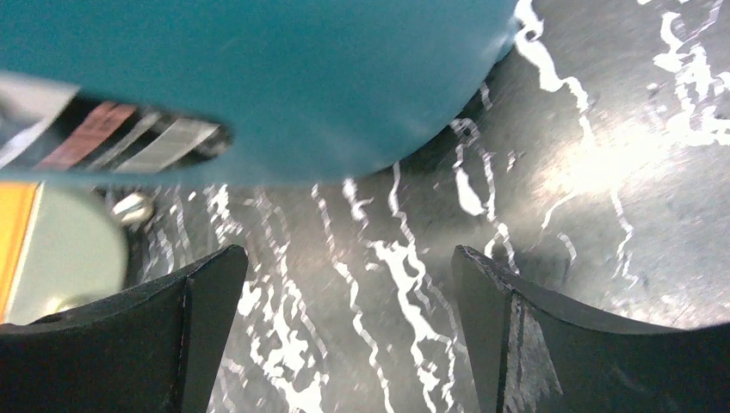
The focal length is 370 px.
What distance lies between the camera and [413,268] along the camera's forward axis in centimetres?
22.0

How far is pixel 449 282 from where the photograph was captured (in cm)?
21.0

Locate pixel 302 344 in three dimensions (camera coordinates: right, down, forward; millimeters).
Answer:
(-44, 93, 257)

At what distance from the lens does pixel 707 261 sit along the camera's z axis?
0.159m

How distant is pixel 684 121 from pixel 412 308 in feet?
0.524

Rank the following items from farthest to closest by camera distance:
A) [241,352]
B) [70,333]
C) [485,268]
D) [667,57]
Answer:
[241,352], [667,57], [485,268], [70,333]

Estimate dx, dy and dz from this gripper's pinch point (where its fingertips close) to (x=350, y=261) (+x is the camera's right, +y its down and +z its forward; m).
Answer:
(-0.002, 0.016, 0.091)

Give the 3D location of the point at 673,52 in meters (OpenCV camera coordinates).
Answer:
(0.137, -0.071, 0.165)

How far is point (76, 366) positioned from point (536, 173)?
19.2 cm

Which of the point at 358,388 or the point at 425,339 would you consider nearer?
the point at 425,339

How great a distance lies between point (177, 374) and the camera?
0.097 m

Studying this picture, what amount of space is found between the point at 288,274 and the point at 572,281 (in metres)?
0.176

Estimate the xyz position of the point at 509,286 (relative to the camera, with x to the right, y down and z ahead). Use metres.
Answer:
(0.038, 0.020, 0.100)

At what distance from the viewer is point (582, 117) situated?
0.181 metres

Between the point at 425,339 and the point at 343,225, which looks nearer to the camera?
the point at 425,339

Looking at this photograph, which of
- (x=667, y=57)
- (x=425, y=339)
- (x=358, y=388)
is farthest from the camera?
(x=358, y=388)

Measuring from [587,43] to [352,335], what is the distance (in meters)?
0.208

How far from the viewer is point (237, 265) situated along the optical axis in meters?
0.145

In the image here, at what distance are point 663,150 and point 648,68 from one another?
0.038m

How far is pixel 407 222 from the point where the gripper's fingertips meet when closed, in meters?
0.081

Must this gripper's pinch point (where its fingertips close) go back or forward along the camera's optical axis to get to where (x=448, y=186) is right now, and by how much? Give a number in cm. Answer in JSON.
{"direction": "forward", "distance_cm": 6.2}

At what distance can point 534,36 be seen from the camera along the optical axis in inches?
7.53

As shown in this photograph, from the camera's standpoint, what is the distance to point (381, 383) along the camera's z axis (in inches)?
9.02

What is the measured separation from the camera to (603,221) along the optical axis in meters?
0.176

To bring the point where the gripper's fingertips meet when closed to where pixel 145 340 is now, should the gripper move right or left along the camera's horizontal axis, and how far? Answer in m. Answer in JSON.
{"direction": "left", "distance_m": 0.041}

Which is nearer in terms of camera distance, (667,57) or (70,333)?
(70,333)
